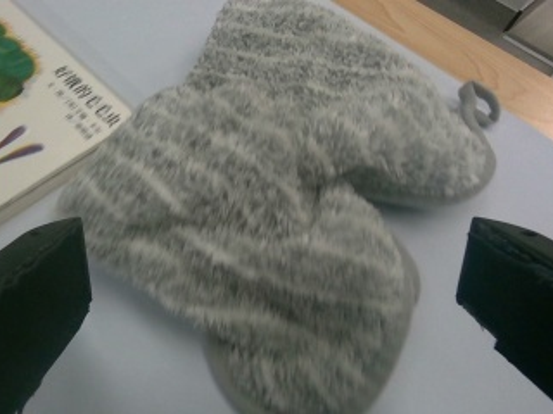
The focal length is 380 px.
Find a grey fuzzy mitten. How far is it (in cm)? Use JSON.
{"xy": [417, 157], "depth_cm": 17.3}
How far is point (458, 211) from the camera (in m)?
0.189
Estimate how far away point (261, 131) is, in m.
0.168
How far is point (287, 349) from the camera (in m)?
0.143
